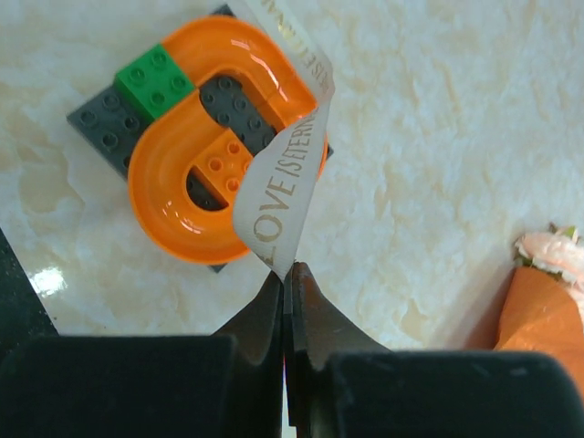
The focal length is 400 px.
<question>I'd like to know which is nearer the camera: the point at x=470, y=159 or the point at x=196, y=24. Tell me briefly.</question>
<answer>It's the point at x=196, y=24.</answer>
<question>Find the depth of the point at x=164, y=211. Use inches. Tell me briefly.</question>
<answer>I'd estimate 8.8 inches.</answer>
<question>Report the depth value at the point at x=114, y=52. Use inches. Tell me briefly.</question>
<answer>The camera is 9.3 inches from the point at x=114, y=52.</answer>
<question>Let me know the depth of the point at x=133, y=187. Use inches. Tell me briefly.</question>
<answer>About 8.4 inches from the camera.</answer>
